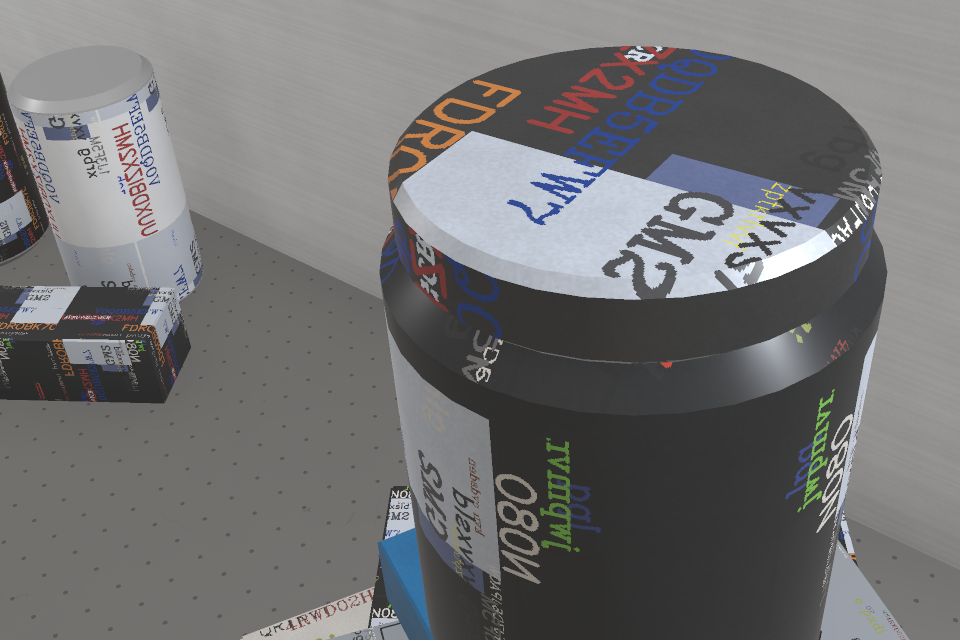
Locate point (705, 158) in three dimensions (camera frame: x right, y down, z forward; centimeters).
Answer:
(3.5, -2.5, 18.0)

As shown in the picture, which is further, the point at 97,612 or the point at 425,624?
the point at 97,612

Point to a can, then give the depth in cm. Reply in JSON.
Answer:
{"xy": [107, 169], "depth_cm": 52.6}

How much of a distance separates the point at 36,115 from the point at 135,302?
0.093m

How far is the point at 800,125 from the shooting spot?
0.611 feet

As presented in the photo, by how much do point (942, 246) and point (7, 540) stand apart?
370mm

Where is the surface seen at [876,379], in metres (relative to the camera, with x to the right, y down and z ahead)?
(0.140, 0.021, 0.405)

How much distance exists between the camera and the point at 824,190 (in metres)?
0.170

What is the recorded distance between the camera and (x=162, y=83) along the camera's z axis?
2.004 feet

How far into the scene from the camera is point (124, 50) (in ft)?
1.789

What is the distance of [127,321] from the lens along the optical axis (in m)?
0.517

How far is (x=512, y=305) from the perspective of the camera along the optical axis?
162 millimetres

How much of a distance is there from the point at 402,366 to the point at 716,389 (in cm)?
5.3

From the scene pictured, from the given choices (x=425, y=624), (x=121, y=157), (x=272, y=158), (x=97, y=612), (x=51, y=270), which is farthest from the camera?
(x=51, y=270)

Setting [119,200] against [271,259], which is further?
[271,259]

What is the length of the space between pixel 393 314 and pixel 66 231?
408 mm

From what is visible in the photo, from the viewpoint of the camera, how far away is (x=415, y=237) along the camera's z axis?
17.3 cm

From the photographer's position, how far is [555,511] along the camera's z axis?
17.9 centimetres
